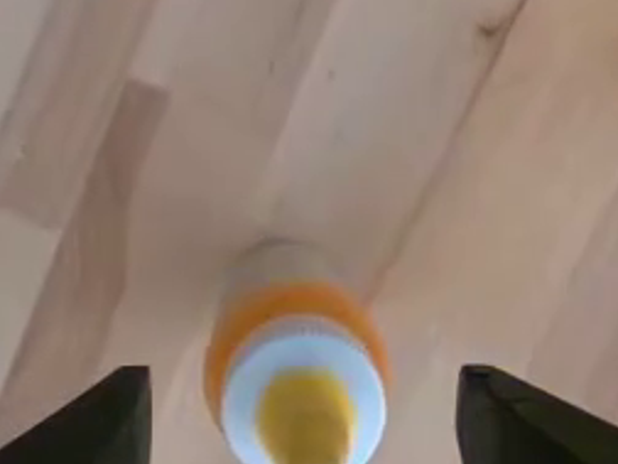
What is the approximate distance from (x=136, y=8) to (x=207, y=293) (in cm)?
7.9

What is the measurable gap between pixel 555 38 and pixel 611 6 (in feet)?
0.055

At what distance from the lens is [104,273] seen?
21.8cm

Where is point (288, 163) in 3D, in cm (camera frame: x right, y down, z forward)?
(-0.6, -1.8, 21.9)

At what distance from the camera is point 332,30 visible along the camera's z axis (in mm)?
216

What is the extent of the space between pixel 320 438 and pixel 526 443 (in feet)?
0.126

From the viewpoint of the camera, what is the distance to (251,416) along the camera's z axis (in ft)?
0.412

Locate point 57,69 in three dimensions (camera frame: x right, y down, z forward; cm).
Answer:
(-6.8, -4.3, 21.3)

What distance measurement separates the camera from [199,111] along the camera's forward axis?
216mm

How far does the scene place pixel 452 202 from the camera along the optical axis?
22.3 centimetres

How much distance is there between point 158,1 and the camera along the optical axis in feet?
0.698

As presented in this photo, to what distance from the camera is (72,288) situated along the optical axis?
218mm

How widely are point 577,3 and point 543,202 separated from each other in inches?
2.08

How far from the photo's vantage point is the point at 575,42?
0.221m

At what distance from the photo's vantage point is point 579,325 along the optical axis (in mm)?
228

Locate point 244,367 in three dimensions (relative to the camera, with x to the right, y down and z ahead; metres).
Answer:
(-0.011, 0.022, 0.129)

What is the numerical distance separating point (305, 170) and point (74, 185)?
0.063 meters

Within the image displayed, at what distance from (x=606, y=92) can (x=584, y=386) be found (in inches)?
3.20
